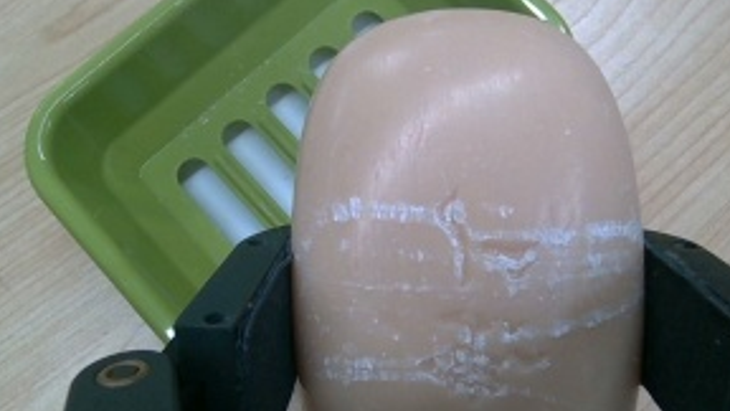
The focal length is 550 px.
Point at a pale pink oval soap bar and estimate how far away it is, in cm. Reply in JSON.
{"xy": [470, 234], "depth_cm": 7.2}
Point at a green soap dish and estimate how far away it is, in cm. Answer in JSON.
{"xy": [163, 133], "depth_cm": 16.2}
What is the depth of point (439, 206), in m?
0.072
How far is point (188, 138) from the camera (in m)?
0.164
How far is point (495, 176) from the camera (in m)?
0.073
